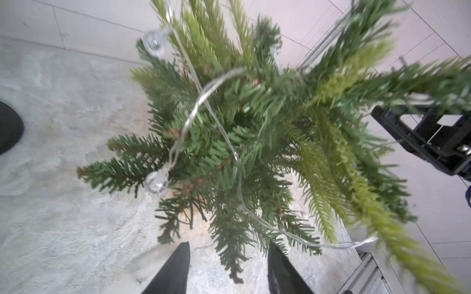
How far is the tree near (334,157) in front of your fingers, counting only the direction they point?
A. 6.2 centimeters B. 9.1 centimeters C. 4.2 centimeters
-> C.
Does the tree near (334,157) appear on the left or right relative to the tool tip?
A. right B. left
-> A.
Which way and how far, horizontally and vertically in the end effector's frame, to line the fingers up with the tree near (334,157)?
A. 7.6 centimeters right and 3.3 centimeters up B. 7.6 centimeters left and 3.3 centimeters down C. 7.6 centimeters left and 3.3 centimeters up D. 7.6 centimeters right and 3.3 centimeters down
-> A.
